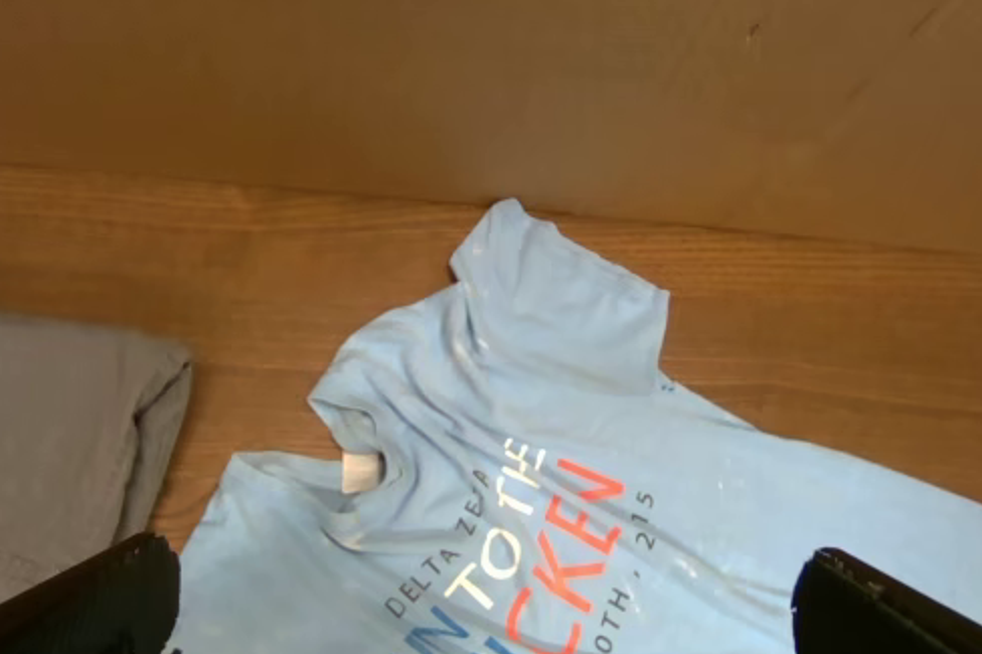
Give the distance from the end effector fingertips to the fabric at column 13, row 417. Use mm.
407mm
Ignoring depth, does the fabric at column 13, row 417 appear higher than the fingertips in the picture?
yes
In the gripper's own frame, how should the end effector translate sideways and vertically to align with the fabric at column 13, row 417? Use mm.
left by 286mm, down by 139mm
